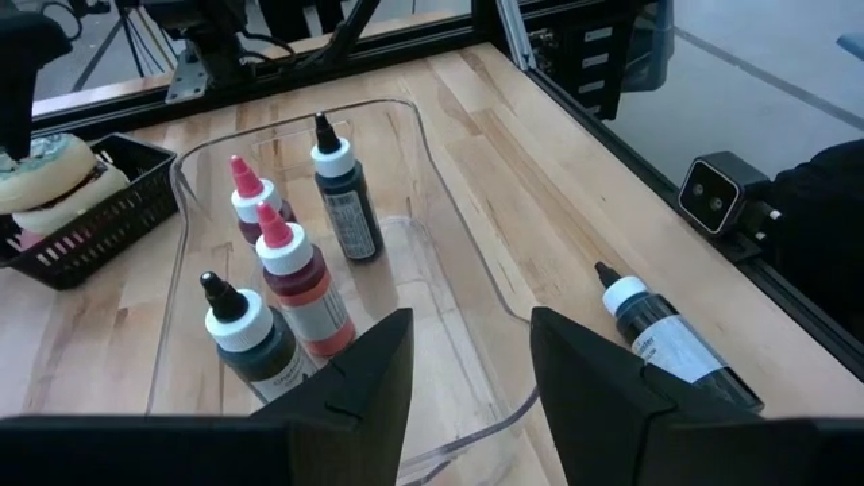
With respect to the dark bottle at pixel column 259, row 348, the fingertips show up on the right side of the frame.
Since the donut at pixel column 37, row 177 won't move, the dark bottle must go to the left in the image to meet it.
Looking at the image, the dark bottle is positioned relative to the donut in this vertical direction: down.
